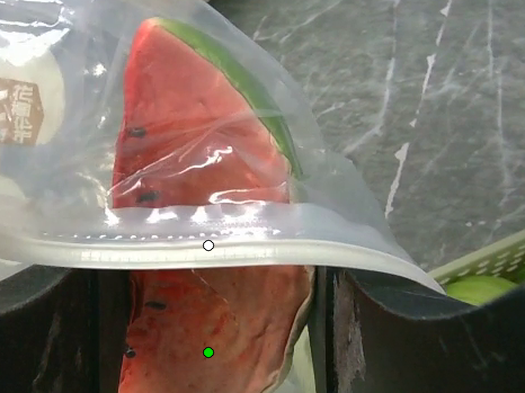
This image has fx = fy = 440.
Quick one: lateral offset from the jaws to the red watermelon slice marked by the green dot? That's 6 millimetres left.
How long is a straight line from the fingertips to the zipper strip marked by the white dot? About 41 millimetres straight-line.
